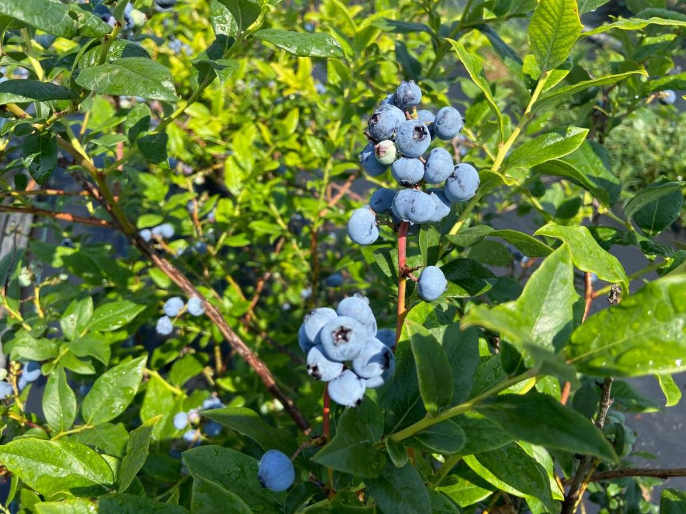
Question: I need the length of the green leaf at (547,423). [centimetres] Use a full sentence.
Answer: The estimated length of the green leaf at (547,423) is 4.5 centimetres.

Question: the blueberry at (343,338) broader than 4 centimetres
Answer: no

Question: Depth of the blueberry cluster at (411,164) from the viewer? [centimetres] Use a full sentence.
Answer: The camera is separated from the blueberry cluster at (411,164) by 26.5 centimetres.

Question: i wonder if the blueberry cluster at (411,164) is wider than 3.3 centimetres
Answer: yes

